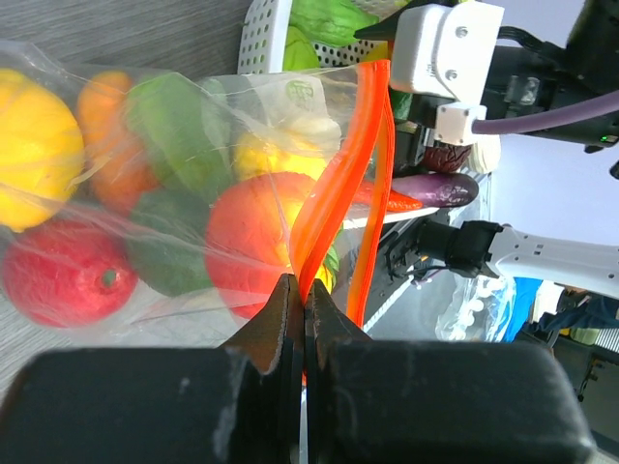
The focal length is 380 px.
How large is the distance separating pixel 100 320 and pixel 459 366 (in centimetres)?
29.1

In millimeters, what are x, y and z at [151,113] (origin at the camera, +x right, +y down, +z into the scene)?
(-107, -81, 255)

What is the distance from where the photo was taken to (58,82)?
249 mm

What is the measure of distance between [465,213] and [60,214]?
2.463ft

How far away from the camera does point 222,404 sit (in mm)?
32

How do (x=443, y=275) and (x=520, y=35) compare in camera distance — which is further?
(x=443, y=275)

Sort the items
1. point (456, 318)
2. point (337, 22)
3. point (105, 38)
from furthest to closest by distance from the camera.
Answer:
point (456, 318) > point (337, 22) > point (105, 38)

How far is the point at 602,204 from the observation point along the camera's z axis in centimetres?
73.9

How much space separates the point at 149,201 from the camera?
0.847 ft

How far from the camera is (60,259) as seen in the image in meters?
0.24

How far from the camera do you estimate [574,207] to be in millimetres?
777

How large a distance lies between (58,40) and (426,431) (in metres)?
0.32

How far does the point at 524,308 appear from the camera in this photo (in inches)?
42.27

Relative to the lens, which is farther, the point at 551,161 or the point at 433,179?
the point at 551,161

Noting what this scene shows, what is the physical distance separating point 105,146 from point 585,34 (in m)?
0.29

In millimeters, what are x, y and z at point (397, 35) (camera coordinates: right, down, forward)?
(47, -107, 202)

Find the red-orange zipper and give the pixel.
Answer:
(324, 193)

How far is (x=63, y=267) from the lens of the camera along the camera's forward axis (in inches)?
9.61
